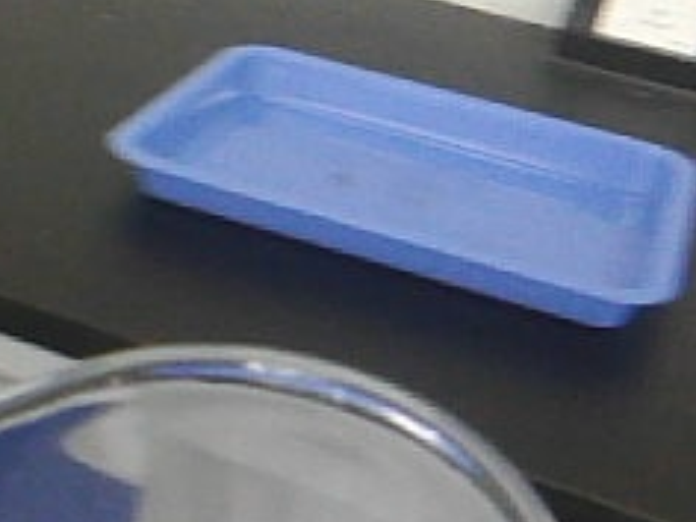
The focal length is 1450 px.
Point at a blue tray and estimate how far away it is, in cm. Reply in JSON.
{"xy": [526, 207], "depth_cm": 93.2}
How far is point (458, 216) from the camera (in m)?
0.903
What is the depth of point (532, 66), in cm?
120.2
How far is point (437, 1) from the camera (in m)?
1.342
